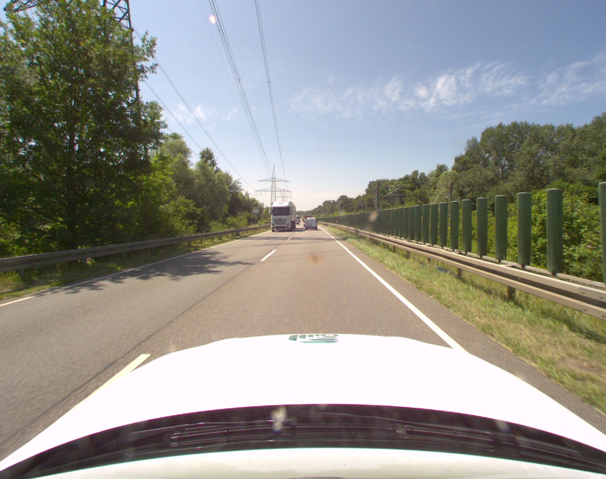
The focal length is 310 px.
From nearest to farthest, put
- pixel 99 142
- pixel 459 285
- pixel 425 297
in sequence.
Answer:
pixel 425 297
pixel 459 285
pixel 99 142

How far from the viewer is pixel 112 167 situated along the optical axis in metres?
13.2

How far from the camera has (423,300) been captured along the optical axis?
18.9 ft

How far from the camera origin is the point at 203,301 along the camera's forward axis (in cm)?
595

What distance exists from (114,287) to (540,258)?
11958 mm

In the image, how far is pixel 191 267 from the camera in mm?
10389

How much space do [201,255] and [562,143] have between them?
70723mm

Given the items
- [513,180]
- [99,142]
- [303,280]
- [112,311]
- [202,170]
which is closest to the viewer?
[112,311]

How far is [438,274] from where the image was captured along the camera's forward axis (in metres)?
7.56

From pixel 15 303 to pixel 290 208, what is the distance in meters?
34.8

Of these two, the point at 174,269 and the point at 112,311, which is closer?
the point at 112,311

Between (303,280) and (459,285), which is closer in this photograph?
(459,285)

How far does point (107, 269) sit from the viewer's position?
32.2 ft

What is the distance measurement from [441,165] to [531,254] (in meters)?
82.0

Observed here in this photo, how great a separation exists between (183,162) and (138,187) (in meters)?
27.4

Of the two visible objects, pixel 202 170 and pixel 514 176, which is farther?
pixel 514 176

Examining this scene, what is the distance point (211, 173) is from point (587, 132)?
5788 cm

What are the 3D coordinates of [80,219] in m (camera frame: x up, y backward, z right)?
(0.77, -11.78, -8.44)

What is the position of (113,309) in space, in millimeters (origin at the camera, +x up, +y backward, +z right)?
(-1182, -5470, -3276)

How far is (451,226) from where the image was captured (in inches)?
303

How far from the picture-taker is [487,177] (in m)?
56.4

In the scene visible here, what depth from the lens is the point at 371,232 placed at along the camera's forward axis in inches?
669

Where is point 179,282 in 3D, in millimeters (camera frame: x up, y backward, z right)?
(-1028, -7703, -3027)
